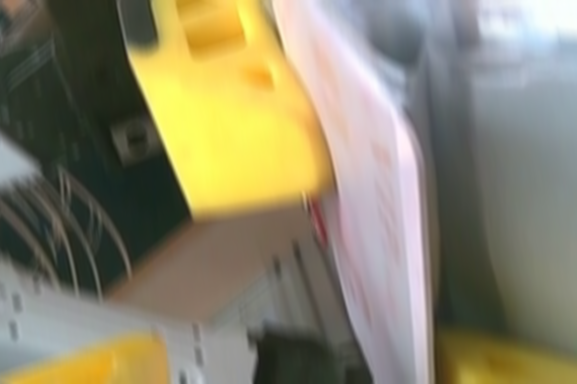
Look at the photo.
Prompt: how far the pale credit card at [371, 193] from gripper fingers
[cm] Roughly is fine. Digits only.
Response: 3

